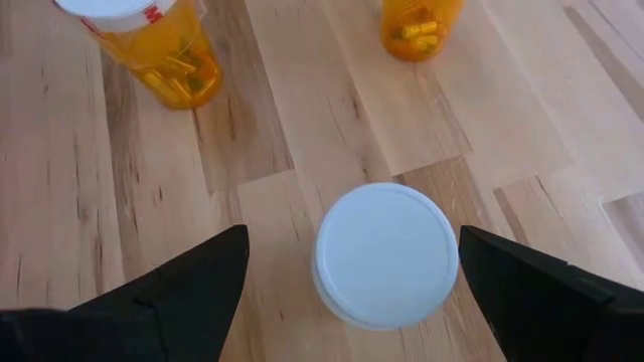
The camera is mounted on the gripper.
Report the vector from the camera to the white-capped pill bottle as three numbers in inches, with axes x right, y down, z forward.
(0.6, 0.7, 3.1)
